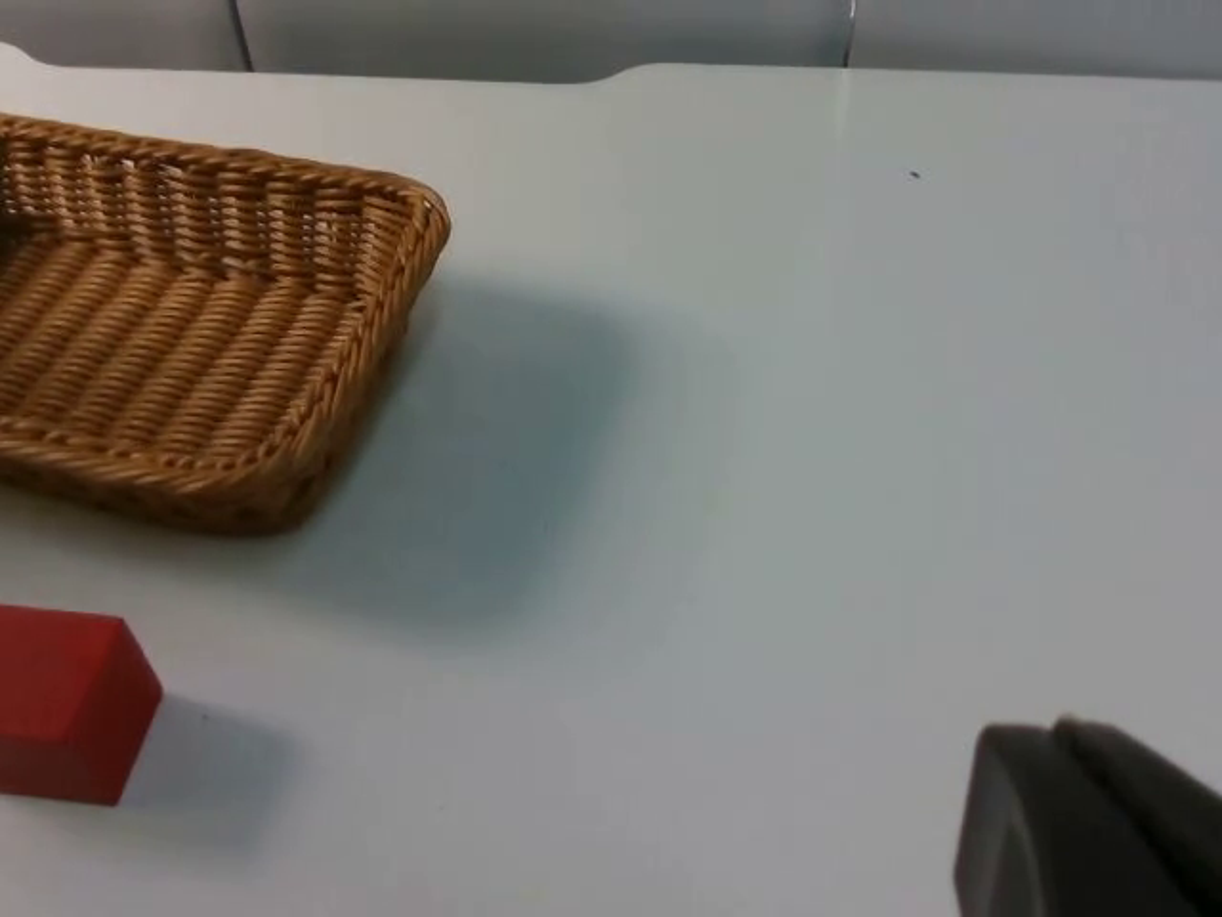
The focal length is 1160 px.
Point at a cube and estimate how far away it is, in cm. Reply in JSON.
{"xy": [67, 698], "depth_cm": 38.9}
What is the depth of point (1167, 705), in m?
0.443
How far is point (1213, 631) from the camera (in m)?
0.466
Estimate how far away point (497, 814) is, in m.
0.416
